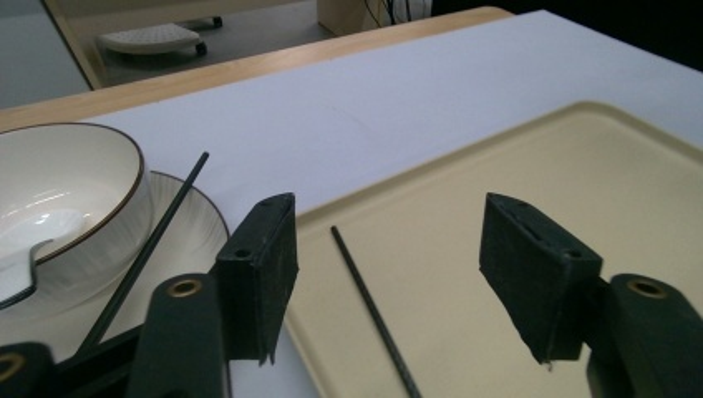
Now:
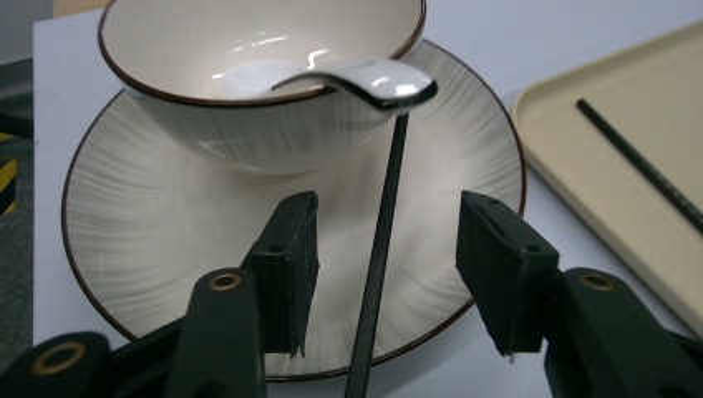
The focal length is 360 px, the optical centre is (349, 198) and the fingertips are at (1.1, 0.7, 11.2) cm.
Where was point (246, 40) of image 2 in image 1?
[20, 204]
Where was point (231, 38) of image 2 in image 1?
[4, 204]
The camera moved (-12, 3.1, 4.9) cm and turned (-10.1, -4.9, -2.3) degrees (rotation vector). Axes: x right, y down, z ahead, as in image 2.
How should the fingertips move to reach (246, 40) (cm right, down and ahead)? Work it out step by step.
In image 1: (20, 204)
Lens distortion: small
Without the rotation = (20, 204) rotated by (10.1, 4.9, 2.3) degrees = (69, 130)
Parallax in x = 69 - 246 = -177 px
Pixels from centre = 69 - 349 = -280 px
Depth = (focal length × move right - pixels from centre × move ahead) / parallax = (360 × (-12) - (-280) × 4.9) / (-177) = (-4320 - (-1372)) / (-177) = -2948 / (-177) = 16.7 cm
Right of the camera = (x - centre x) × depth / focal length = (246 - 349) × 16.7 / 360 = -4.8 cm
Down from the camera = (y - centre y) × depth / focal length = (40 - 198) × 16.7 / 360 = -7.3 cm
Offset = (right, down, depth) - fingertips = (-4.8, -7.3, 16.7) - (1.1, 0.7, 11.2) = (-5.9, -8.0, 5.5) cm
Between the fingers? no
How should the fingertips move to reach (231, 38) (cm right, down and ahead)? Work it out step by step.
In image 1: (4, 204)
Lens distortion: small
Without the rotation = (4, 204) rotated by (10.1, 4.9, 2.3) degrees = (55, 129)
Parallax in x = 55 - 231 = -176 px
Pixels from centre = 55 - 349 = -294 px
Depth = (focal length × move right - pixels from centre × move ahead) / parallax = (360 × (-12) - (-294) × 4.9) / (-176) = (-4320 - (-1440.6)) / (-176) = -2879.4 / (-176) = 16.4 cm
Right of the camera = (x - centre x) × depth / focal length = (231 - 349) × 16.4 / 360 = -5.4 cm
Down from the camera = (y - centre y) × depth / focal length = (38 - 198) × 16.4 / 360 = -7.3 cm
Offset = (right, down, depth) - fingertips = (-5.4, -7.3, 16.4) - (1.1, 0.7, 11.2) = (-6.5, -8.0, 5.2) cm
Between the fingers? no
